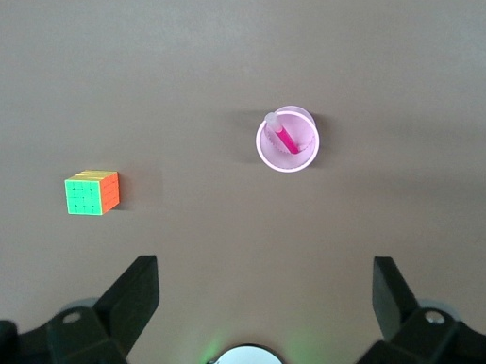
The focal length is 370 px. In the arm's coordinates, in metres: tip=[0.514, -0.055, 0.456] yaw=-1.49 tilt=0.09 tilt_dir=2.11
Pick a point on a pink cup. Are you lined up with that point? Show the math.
Pink cup: pixel (264, 147)
Where the gripper would land: (303, 145)
Offset right in the image ≈ -0.058 m
Offset up in the image ≈ 0.004 m
Image right, in the arm's axes = (cos(yaw), sin(yaw)) = (cos(-1.49), sin(-1.49)) = (0.081, -0.997)
Image up, in the arm's axes = (-sin(yaw), cos(yaw)) = (0.997, 0.081)
Move = offset right × image right + offset up × image up = -0.058 × (0.081, -0.997) + 0.004 × (0.997, 0.081) = (-0.001, 0.058) m
New position = tip + move = (0.514, -0.055) + (-0.001, 0.058) = (0.513, 0.003) m
Distance to move = √((-0.001)² + 0.058²) = 0.058 m
Lined up (within 0.02 m)? 0.058 ≥ 0.02, so no
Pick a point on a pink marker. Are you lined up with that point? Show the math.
Pink marker: pixel (286, 138)
Where the gripper would land: (303, 145)
Offset right in the image ≈ -0.026 m
Offset up in the image ≈ 0.016 m
Image right, in the arm's axes = (cos(yaw), sin(yaw)) = (cos(-1.49), sin(-1.49)) = (0.081, -0.997)
Image up, in the arm's axes = (-sin(yaw), cos(yaw)) = (0.997, 0.081)
Move = offset right × image right + offset up × image up = -0.026 × (0.081, -0.997) + 0.016 × (0.997, 0.081) = (0.014, 0.027) m
New position = tip + move = (0.514, -0.055) + (0.014, 0.027) = (0.528, -0.028) m
Distance to move = √(0.014² + 0.027²) = 0.030 m
Lined up (within 0.02 m)? 0.030 ≥ 0.02, so no
